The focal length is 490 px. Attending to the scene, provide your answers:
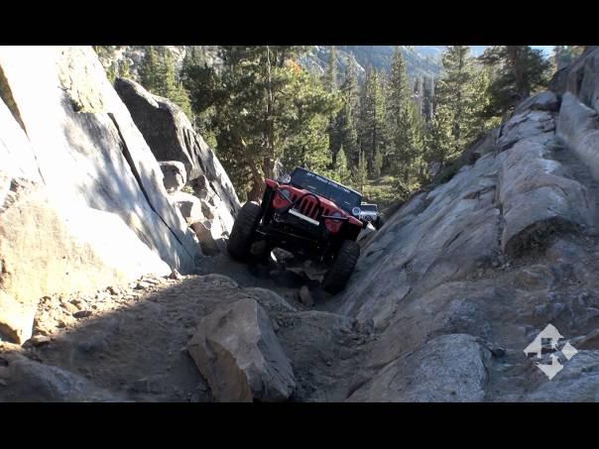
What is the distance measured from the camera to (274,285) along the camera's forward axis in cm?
1023

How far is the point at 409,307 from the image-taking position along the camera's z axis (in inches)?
220

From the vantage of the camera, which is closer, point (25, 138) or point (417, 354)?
point (417, 354)

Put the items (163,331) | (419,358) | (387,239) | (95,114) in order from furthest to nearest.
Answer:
(387,239) > (95,114) > (163,331) > (419,358)

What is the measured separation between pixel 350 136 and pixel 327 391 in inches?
2474

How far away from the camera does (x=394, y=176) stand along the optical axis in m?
47.0

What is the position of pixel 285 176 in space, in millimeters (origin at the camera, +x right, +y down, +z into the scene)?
(-308, -1020, 10410)

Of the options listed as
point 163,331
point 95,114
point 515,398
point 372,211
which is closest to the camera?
point 515,398

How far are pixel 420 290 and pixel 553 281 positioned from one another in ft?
5.60

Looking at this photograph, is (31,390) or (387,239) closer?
(31,390)

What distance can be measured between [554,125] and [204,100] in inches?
585

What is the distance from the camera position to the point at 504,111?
75.6ft

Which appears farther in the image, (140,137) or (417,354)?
(140,137)

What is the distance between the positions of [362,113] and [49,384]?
74.4 metres

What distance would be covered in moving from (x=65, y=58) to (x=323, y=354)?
20.3 feet

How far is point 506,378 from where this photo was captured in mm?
3510

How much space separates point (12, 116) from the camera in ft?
16.7

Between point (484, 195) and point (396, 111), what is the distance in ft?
218

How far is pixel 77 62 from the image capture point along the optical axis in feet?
26.3

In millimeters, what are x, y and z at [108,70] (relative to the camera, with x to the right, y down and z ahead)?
(-10197, -8211, 25837)

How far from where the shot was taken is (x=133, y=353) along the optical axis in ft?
14.1

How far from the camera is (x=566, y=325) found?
4189 mm

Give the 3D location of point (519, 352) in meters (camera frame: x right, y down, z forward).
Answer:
(1.75, 1.02, 3.89)
